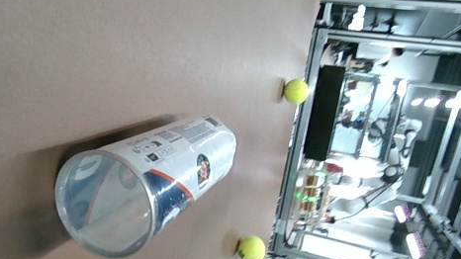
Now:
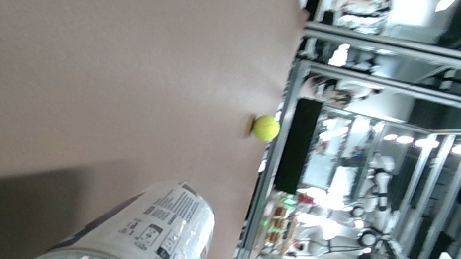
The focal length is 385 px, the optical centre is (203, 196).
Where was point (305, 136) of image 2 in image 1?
[330, 103]
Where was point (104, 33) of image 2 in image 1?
[181, 1]
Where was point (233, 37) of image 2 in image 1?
[265, 4]
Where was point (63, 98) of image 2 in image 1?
[160, 52]
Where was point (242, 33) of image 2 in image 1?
[271, 0]
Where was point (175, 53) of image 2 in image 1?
[225, 19]
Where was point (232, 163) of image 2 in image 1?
[268, 126]
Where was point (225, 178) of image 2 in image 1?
[263, 139]
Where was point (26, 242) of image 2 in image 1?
hidden
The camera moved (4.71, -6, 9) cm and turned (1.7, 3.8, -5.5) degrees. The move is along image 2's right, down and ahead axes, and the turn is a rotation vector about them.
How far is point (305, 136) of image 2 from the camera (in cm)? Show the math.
Match in image 1: (330, 103)
Lens distortion: small
Corrected for the turn = (330, 103) rotated by (-1.7, -3.8, 5.5) degrees = (309, 128)
Parallax in y = 128 - 136 = -8 px, too small to triangulate
Depth ≈ 192.7 cm
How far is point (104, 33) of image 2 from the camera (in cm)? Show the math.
Match in image 1: (181, 1)
Lens distortion: small
Corrected for the turn = (181, 1) rotated by (-1.7, -3.8, 5.5) degrees = (174, 12)
Parallax in x = 174 - 104 = 70 px
Pixels from centre = 174 - 203 = -29 px
Depth = (focal length × move right - pixels from centre × move ahead) / parallax = (385 × 4.71 - (-29) × 9) / 70 = (1813.35 - (-261)) / 70 = 2074.35 / 70 = 29.6 cm
